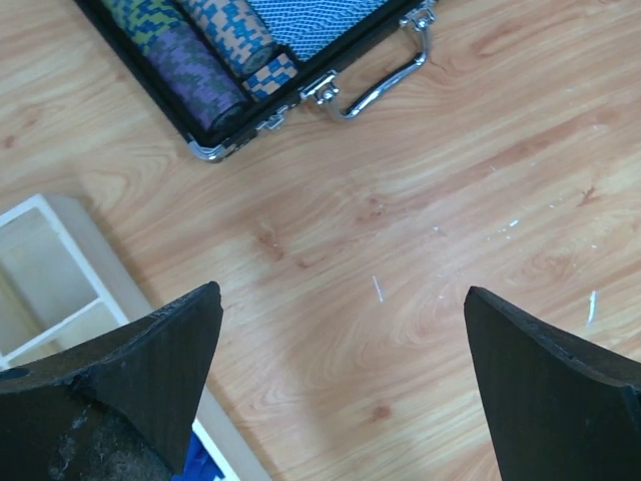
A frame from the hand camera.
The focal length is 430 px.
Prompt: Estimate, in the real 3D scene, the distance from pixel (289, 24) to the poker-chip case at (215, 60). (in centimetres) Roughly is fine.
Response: 6

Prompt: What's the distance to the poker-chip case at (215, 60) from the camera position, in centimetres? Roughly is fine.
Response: 31

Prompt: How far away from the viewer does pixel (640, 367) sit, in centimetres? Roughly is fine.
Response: 8

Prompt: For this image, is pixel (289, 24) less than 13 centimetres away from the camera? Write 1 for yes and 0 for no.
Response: 0

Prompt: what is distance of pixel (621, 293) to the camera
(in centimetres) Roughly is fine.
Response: 37

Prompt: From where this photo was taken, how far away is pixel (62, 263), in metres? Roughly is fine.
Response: 0.34

